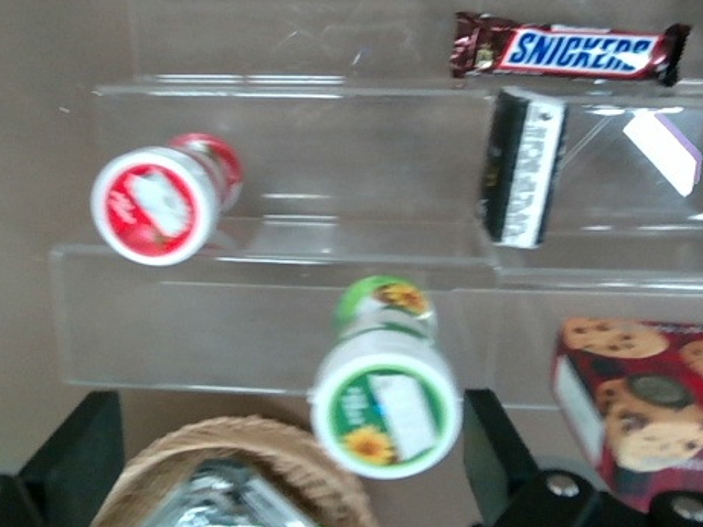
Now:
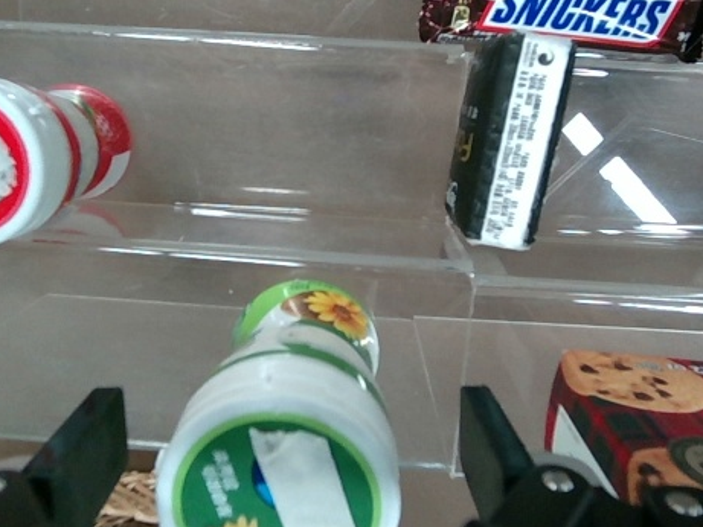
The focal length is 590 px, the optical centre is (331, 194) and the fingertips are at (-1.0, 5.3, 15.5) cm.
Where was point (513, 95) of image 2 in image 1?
[522, 142]
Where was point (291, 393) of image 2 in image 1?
[391, 353]
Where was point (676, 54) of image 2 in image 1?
[656, 80]
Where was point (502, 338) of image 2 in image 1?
[521, 309]
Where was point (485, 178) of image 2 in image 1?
[505, 201]
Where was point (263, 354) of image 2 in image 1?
[369, 330]
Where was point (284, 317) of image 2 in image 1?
[375, 304]
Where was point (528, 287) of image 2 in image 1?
[538, 274]
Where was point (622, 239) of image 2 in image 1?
[612, 231]
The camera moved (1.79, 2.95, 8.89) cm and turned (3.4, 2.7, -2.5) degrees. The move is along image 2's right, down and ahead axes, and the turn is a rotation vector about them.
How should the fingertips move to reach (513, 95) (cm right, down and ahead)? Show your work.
In image 1: (522, 142)
Lens distortion: small
Without the rotation = (522, 142) rotated by (-3.4, -2.7, 2.5) degrees = (492, 185)
Disparity in y = 185 - 95 = 90 px
Pixels from centre = 185 - 194 = -9 px
Depth = (focal length · move down - pixels from centre · move ahead) / disparity = (590 · 2.95 - (-9) · 8.89) / 90 = (1740.5 - (-80.01)) / 90 = 1820.51 / 90 = 20.2 cm
Right of the camera = (x - centre x) · depth / focal length = (513 - 331) · 20.2 / 590 = 6.2 cm
Down from the camera = (y - centre y) · depth / focal length = (95 - 194) · 20.2 / 590 = -3.4 cm
Offset = (right, down, depth) - fingertips = (6.2, -3.4, 20.2) - (-1.0, 5.3, 15.5) = (7.2, -8.7, 4.7) cm
If I closed now, would that point be between the fingertips? no
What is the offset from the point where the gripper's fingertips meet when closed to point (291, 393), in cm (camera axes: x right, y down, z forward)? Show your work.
In image 1: (391, 353)
Lens distortion: small
Without the rotation = (391, 353) rotated by (-3.4, -2.7, 2.5) degrees = (356, 392)
Disparity in x = 356 - 291 = 65 px
Pixels from centre = 356 - 331 = 25 px
Depth = (focal length · move right - pixels from centre · move ahead) / disparity = (590 · 1.79 - 25 · 8.89) / 65 = (1056.1 - 222.25) / 65 = 833.85 / 65 = 12.8 cm
Right of the camera = (x - centre x) · depth / focal length = (291 - 331) · 12.8 / 590 = -0.9 cm
Down from the camera = (y - centre y) · depth / focal length = (393 - 194) · 12.8 / 590 = 4.3 cm
Offset = (right, down, depth) - fingertips = (-0.9, 4.3, 12.8) - (-1.0, 5.3, 15.5) = (0.1, -1.0, -2.7) cm
If I closed now, would that point be between the fingertips? maybe
